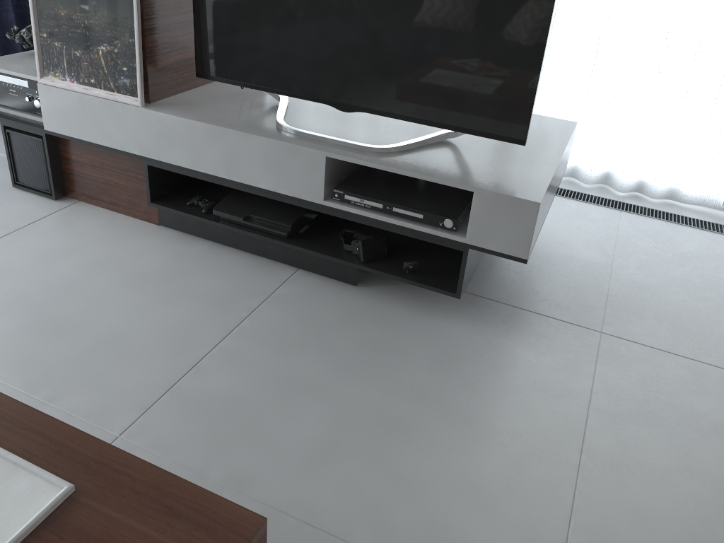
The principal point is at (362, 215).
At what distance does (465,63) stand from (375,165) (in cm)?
41

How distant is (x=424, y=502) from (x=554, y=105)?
223cm

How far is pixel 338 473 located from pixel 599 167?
2259mm

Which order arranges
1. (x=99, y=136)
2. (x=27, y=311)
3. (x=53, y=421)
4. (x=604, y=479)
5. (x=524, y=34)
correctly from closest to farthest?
(x=53, y=421) → (x=604, y=479) → (x=524, y=34) → (x=27, y=311) → (x=99, y=136)

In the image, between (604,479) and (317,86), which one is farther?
(317,86)

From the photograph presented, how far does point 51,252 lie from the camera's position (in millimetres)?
2263

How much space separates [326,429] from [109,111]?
1428mm

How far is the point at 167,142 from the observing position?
2.23 m

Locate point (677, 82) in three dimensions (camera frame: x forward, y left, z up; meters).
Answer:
(2.89, -1.46, 0.62)

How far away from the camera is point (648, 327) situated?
2.13 meters

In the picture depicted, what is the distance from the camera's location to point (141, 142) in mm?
2289

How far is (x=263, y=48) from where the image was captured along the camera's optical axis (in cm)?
216

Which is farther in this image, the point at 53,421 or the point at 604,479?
the point at 604,479

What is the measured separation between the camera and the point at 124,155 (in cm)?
243

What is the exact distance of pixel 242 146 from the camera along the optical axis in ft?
6.91

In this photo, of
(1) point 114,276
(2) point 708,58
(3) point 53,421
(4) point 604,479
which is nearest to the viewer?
(3) point 53,421

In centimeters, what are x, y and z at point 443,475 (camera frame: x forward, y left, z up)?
(151, -20, -63)

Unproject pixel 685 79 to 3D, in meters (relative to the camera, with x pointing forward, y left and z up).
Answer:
(2.85, -1.48, 0.62)

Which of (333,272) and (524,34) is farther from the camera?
(333,272)

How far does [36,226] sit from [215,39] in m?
1.01

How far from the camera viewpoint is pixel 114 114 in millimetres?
2290

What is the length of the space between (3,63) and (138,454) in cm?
189

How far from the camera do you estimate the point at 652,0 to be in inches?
110
